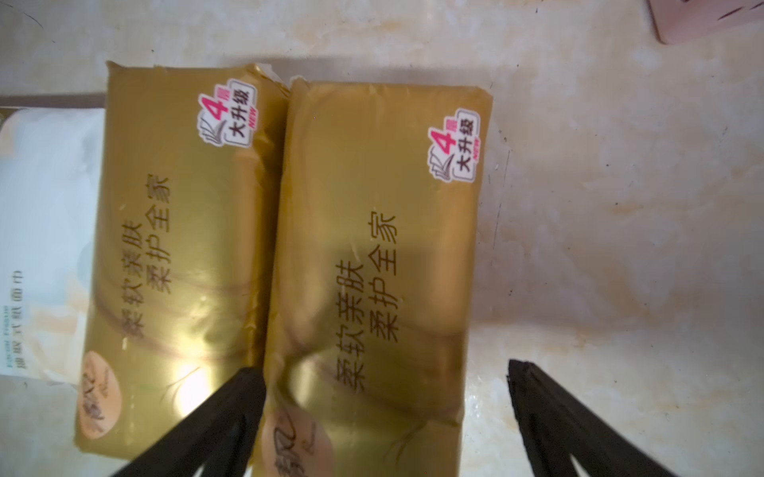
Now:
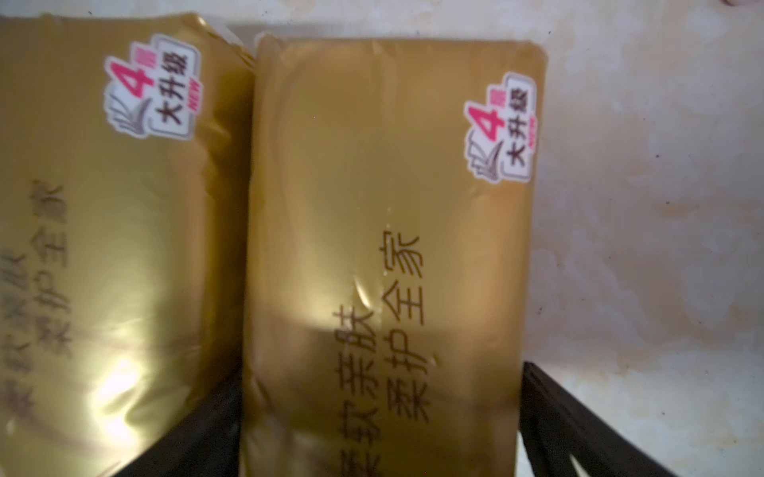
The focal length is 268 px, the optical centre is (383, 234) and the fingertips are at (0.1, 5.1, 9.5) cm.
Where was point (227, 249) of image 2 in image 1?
[269, 224]
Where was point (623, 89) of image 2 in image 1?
[579, 110]
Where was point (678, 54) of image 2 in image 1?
[623, 83]
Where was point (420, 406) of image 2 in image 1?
[392, 330]
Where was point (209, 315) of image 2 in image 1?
[258, 268]
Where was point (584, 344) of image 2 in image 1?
[547, 321]
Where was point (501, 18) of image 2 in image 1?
[479, 54]
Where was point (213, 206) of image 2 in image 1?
[262, 192]
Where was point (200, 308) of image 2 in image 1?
[252, 263]
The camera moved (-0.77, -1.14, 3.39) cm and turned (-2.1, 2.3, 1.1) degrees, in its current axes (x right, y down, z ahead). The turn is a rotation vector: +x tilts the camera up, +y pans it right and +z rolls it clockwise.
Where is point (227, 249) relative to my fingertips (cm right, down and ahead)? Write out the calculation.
Same point in image 1: (269, 224)
Lens distortion: small
Without the rotation = (269, 224) rotated by (2.1, -2.3, -1.1) degrees = (256, 216)
Parallax in y = 216 - 249 = -33 px
Pixels from centre = 216 - 234 = -18 px
Depth = (focal length * move down - pixels from centre * move ahead) / parallax = (268 * (-1.14) - (-18) * 3.39) / (-33) = (-305.52 - (-61.02)) / (-33) = -244.5 / (-33) = 7.4 cm
Right of the camera = (x - centre x) * depth / focal length = (227 - 383) * 7.4 / 268 = -4.3 cm
Down from the camera = (y - centre y) * depth / focal length = (249 - 234) * 7.4 / 268 = 0.4 cm
Offset = (right, down, depth) - fingertips = (-4.3, 0.4, 7.4) - (0.1, 5.1, 9.5) = (-4.4, -4.7, -2.1) cm
Between the fingers? no
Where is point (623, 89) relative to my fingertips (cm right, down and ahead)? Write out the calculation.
Same point in image 1: (579, 110)
Lens distortion: small
Without the rotation = (579, 110) rotated by (2.1, -2.3, -1.1) degrees = (564, 98)
Parallax in x = 564 - 623 = -59 px
Pixels from centre = 564 - 383 = 181 px
Depth = (focal length * move right - pixels from centre * move ahead) / parallax = (268 * (-0.77) - 181 * 3.39) / (-59) = (-206.36 - 613.59) / (-59) = -819.95 / (-59) = 13.9 cm
Right of the camera ~ 12.5 cm
Down from the camera ~ -7.1 cm
Offset = (right, down, depth) - fingertips = (12.5, -7.1, 13.9) - (0.1, 5.1, 9.5) = (12.4, -12.2, 4.4) cm
Between the fingers? no
